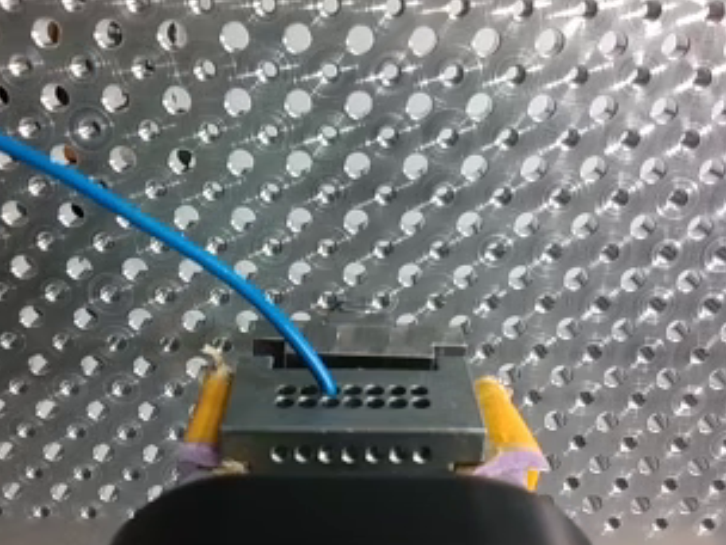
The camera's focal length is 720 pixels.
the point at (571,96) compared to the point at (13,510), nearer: point at (571,96)
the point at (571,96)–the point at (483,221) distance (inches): 2.0
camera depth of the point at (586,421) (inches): 11.3
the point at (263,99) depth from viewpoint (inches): 9.4
